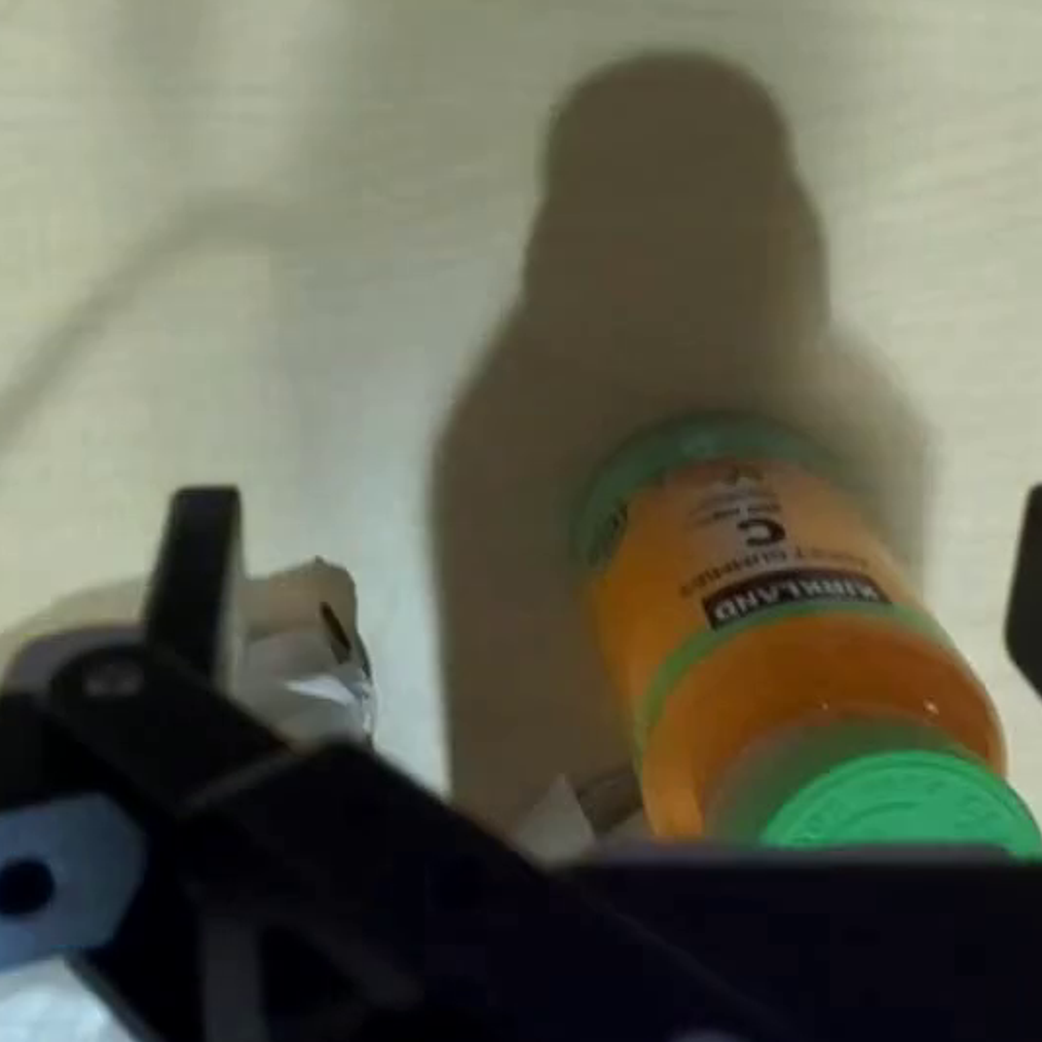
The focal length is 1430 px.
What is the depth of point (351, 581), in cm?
50.3
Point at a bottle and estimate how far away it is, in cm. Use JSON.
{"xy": [817, 733], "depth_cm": 33.8}
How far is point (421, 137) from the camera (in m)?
0.45
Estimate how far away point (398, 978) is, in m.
0.08
